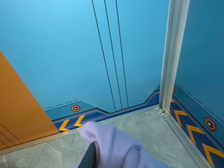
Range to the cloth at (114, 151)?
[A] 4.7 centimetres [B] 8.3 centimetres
B
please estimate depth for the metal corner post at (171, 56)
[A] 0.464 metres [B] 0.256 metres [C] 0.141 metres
A
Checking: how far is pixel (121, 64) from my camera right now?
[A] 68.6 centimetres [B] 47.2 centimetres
B
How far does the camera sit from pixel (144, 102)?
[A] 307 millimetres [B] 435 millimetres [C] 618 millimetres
C
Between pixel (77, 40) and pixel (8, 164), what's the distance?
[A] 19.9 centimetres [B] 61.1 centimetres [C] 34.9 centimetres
B
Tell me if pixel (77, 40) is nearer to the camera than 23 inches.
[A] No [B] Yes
B
